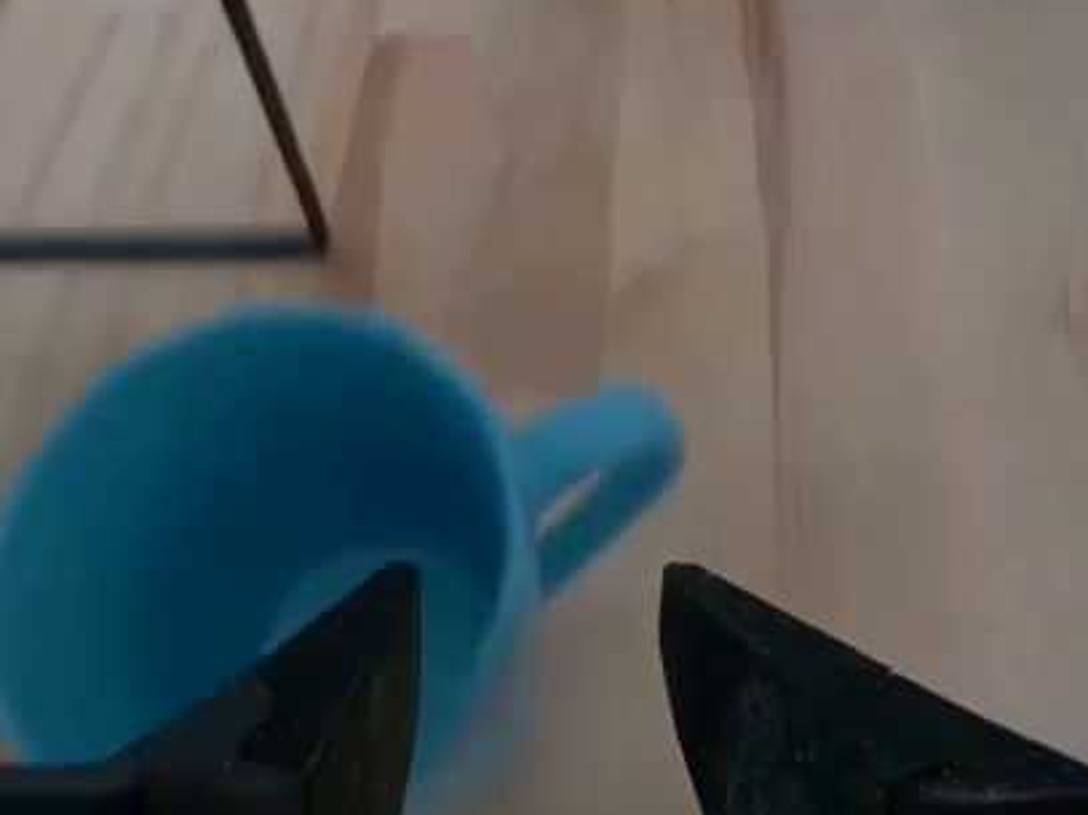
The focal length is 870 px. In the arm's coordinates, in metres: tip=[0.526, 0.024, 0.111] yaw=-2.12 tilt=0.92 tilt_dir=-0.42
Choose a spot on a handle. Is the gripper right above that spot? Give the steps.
Handle: pixel (610, 439)
Where the gripper would land: (597, 784)
Error right in the picture: about 0.009 m
Error up in the picture: about 0.039 m
Picture right, in the arm's axes = (cos(yaw), sin(yaw)) = (cos(-2.12), sin(-2.12)) = (-0.522, -0.853)
Picture up, in the arm's axes = (-sin(yaw), cos(yaw)) = (0.853, -0.522)
Move = error right * picture right + error up * picture up = 0.009 * (-0.522, -0.853) + 0.039 * (0.853, -0.522) = (0.029, -0.028) m
Goal = tip + move = (0.526, 0.024) + (0.029, -0.028) = (0.555, -0.004) m
Length of the move = sqrt(0.029^2 + (-0.028)^2) = 0.040 m
Lined up (within 0.02 m)? 0.040 >= 0.02, so no
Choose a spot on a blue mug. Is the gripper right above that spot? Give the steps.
Blue mug: pixel (284, 455)
Where the gripper would land: (597, 784)
Error right in the picture: about -0.058 m
Error up in the picture: about 0.054 m
Picture right, in the arm's axes = (cos(yaw), sin(yaw)) = (cos(-2.12), sin(-2.12)) = (-0.522, -0.853)
Picture up, in the arm's axes = (-sin(yaw), cos(yaw)) = (0.853, -0.522)
Move = error right * picture right + error up * picture up = -0.058 * (-0.522, -0.853) + 0.054 * (0.853, -0.522) = (0.076, 0.021) m
Goal = tip + move = (0.526, 0.024) + (0.076, 0.021) = (0.602, 0.045) m
Length of the move = sqrt(0.076^2 + 0.021^2) = 0.079 m
Lined up (within 0.02 m)? 0.079 >= 0.02, so no
